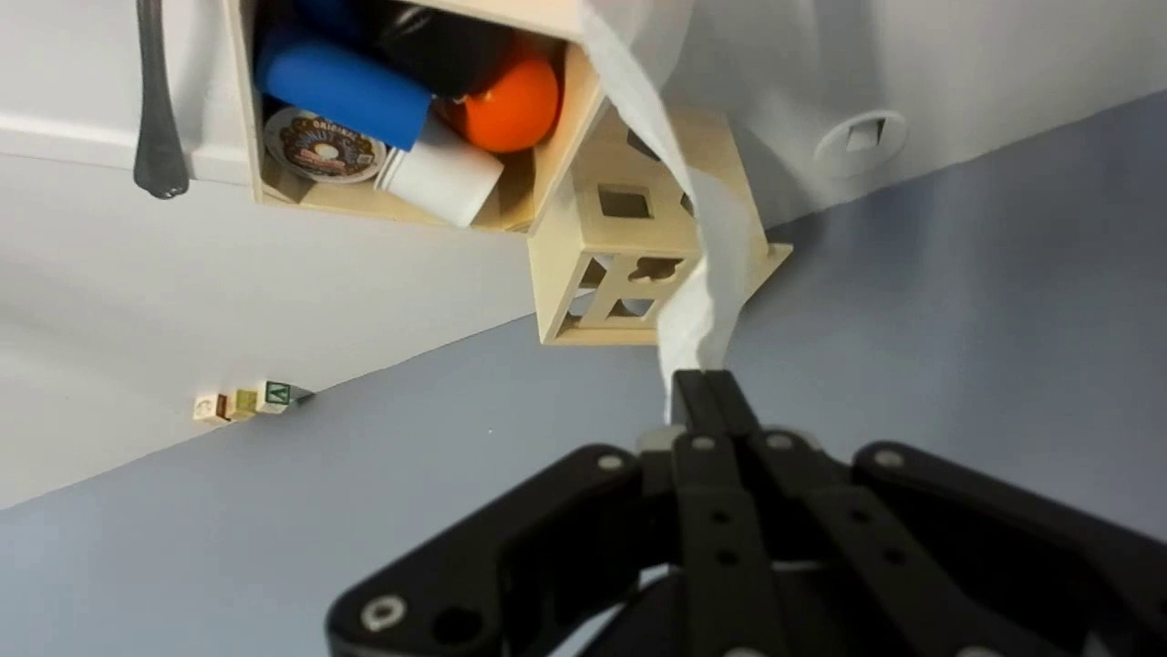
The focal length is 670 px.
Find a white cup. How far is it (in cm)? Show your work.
Pixel: (442, 179)
Opposite edges: (405, 152), (484, 203)
Apparent size = sqrt((484 - 405)**2 + (203 - 152)**2) = 94 px
Real size ~ 4.0 cm
Depth = focal length * real size / apparent size = 670 * 4.0 / 94 = 28.5 cm
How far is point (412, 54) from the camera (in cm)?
24.6
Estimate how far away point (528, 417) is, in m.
0.74
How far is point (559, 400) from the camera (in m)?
0.73
